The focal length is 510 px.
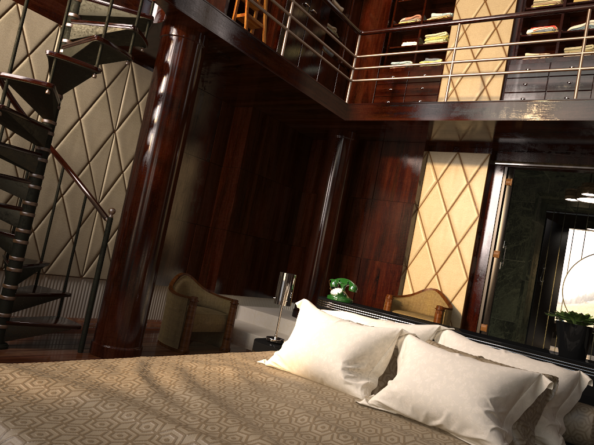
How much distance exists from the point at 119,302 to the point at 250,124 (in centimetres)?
233

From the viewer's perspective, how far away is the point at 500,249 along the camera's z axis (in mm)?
4700

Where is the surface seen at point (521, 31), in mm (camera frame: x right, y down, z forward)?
(2129, -1815, 4885)

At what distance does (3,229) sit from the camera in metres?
3.31

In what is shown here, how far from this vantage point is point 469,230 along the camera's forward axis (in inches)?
186

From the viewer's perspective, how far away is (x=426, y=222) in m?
4.96

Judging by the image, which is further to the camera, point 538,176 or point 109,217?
point 538,176

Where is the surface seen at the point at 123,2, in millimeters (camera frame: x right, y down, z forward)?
(-1119, -1418, 3314)

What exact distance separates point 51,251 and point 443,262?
334 centimetres

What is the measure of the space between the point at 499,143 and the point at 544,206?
6.73 ft

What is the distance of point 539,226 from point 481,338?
4253 millimetres

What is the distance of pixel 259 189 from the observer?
5179mm

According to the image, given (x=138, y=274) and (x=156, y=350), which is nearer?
(x=138, y=274)

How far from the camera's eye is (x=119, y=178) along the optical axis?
4.16 metres

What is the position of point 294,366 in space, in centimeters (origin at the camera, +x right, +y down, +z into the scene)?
(-1, 58, 206)

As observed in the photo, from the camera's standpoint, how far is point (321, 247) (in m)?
5.07

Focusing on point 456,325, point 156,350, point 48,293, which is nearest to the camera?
point 48,293

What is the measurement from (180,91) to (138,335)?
1613 mm

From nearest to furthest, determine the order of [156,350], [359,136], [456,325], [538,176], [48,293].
[48,293] < [156,350] < [456,325] < [359,136] < [538,176]

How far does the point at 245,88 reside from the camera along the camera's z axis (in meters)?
4.46

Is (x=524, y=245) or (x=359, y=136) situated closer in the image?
(x=359, y=136)

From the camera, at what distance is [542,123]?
387 cm

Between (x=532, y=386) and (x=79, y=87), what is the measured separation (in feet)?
11.6
